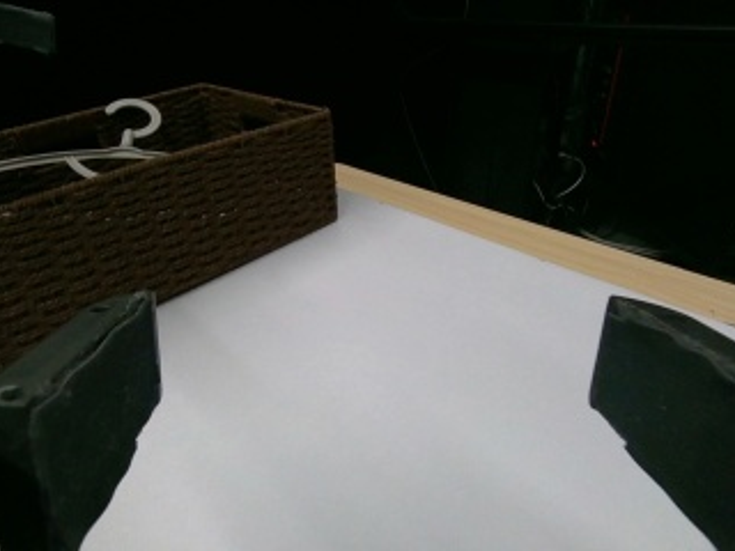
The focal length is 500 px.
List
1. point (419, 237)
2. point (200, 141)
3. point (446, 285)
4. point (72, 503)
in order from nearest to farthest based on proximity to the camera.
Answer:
point (72, 503)
point (446, 285)
point (419, 237)
point (200, 141)

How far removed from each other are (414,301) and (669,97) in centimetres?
130.2

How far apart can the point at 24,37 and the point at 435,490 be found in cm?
39.3

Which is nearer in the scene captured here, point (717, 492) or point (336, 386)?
point (717, 492)

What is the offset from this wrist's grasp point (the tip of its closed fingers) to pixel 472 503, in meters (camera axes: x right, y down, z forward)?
(0.056, 0.115, 0.158)

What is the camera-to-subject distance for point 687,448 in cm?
7.7

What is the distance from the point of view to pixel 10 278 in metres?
0.34

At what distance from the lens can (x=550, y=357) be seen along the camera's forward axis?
1.192 ft

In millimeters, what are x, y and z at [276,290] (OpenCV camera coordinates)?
(-83, 14, 450)

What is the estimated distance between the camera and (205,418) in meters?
0.33

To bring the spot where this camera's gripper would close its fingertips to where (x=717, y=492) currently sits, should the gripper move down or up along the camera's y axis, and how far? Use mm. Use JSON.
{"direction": "down", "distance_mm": 23}

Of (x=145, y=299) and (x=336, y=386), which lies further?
(x=336, y=386)

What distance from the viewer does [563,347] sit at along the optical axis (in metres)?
0.37

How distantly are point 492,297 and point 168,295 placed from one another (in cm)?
28.2

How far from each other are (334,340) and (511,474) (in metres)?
0.16

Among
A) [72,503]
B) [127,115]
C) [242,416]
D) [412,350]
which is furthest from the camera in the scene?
[127,115]

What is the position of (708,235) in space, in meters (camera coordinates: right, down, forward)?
(0.930, -0.110, 1.442)

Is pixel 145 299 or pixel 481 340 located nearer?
pixel 145 299

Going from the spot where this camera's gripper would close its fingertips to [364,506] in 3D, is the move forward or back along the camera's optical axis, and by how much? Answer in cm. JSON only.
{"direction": "forward", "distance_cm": 15.8}

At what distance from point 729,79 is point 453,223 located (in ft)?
3.49

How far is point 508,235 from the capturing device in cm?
55.9

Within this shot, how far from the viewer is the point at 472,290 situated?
43.7 cm

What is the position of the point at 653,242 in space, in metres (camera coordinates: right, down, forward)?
(0.869, -0.102, 1.596)

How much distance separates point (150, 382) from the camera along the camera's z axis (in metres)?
0.08

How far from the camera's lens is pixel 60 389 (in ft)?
0.20

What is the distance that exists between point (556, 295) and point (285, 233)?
0.26m

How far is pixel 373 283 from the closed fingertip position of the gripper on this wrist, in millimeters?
340
